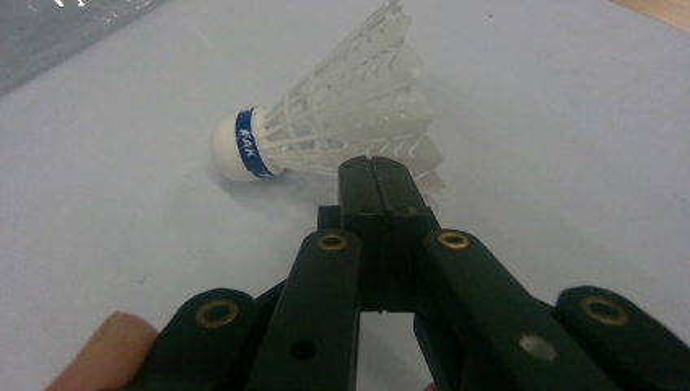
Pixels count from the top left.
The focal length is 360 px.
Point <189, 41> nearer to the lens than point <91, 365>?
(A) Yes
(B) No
(B)
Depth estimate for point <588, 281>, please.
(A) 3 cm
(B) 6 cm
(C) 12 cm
(C)
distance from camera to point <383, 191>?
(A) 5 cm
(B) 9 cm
(B)
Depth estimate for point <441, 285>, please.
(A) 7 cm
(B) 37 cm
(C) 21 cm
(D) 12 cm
(A)
